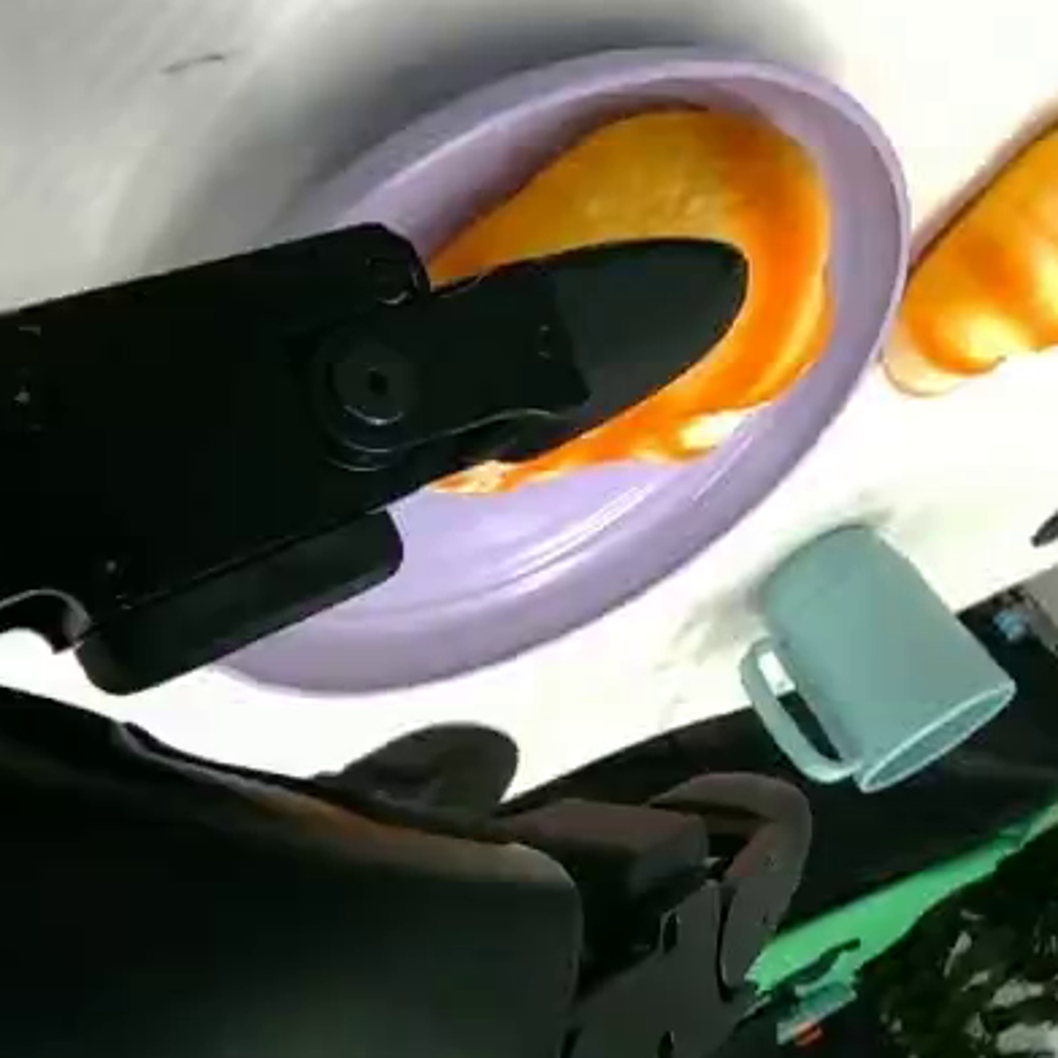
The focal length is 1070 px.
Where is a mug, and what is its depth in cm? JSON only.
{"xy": [869, 648], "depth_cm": 44.4}
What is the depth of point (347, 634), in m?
0.300
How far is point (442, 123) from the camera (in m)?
0.170
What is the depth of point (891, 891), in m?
0.951
